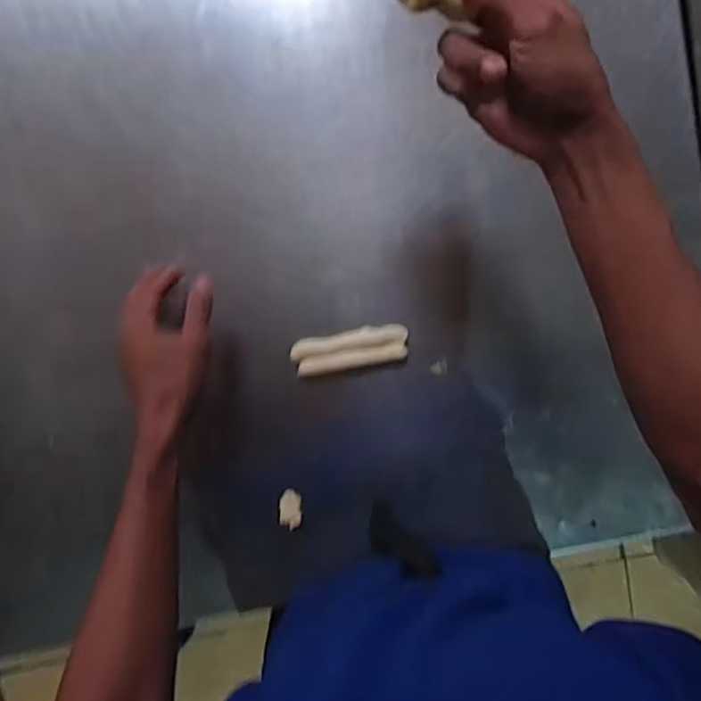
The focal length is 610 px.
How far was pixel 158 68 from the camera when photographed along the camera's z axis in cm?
60.8

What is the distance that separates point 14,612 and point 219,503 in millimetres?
244

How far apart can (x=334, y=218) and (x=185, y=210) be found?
0.15m

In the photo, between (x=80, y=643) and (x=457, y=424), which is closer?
(x=80, y=643)

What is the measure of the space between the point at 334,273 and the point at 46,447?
1.163 feet

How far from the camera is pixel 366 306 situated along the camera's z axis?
2.123 ft

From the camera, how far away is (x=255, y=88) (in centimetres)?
61.4

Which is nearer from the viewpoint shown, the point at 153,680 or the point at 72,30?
the point at 153,680

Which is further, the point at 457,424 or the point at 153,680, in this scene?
the point at 457,424

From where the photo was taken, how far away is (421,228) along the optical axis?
0.62 metres

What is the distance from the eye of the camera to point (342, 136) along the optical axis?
2.032ft

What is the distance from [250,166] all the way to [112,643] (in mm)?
446

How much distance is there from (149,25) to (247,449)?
17.22 inches

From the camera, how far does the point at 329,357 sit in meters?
0.61

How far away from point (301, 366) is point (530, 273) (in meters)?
0.25

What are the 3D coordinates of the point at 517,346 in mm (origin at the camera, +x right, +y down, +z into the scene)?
(172, -4, 630)

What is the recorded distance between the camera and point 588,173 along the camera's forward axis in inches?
15.03

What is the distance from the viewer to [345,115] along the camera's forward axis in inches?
24.23

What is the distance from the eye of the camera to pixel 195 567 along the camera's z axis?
0.64 m

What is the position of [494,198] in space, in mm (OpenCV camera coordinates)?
(142, -150, 603)

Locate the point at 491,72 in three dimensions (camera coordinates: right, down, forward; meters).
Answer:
(0.083, -0.164, 0.362)
